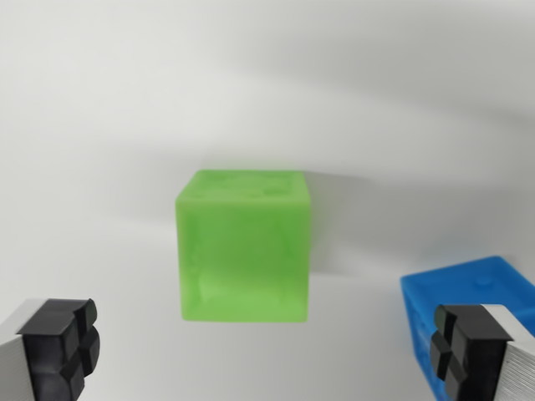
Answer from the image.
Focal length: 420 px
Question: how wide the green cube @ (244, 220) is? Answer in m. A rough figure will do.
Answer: 0.05 metres

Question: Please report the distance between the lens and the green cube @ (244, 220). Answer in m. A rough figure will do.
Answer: 0.16 metres

